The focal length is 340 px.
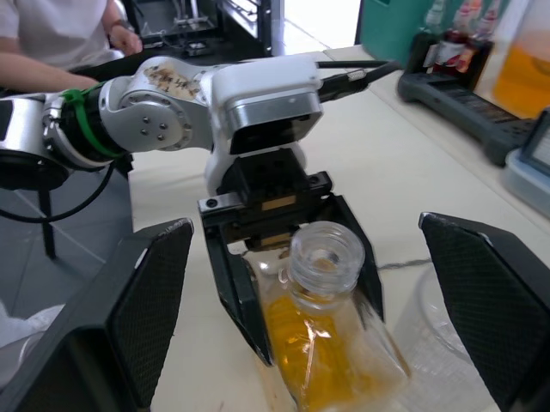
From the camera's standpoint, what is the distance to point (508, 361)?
66mm

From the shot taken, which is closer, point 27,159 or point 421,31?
point 27,159

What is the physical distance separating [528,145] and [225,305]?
38.2 cm

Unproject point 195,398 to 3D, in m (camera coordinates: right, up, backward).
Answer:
(-0.055, -0.134, -0.227)

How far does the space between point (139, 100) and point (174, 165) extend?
0.187 meters

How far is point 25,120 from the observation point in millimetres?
259

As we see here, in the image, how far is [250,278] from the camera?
0.508 feet

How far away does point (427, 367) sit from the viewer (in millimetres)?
190

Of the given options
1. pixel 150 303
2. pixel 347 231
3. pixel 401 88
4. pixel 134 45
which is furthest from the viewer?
pixel 134 45

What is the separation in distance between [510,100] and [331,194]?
1.518ft

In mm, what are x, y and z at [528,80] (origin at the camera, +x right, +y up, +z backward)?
(353, 171, -471)

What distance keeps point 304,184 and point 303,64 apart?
0.065 metres

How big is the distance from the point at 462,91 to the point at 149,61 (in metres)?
0.456

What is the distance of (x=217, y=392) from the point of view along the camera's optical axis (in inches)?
9.09

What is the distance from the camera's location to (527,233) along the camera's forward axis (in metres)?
0.340

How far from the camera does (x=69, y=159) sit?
267mm

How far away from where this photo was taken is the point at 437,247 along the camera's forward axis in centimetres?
9.4

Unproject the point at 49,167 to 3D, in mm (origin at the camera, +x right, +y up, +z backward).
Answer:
(-181, 27, -267)

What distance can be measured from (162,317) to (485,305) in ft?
0.234

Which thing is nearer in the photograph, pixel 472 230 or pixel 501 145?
pixel 472 230

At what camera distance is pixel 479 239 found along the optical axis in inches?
2.94

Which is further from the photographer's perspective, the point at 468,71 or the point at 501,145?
the point at 468,71

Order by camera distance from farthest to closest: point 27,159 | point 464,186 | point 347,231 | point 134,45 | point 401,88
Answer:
point 134,45
point 401,88
point 464,186
point 27,159
point 347,231
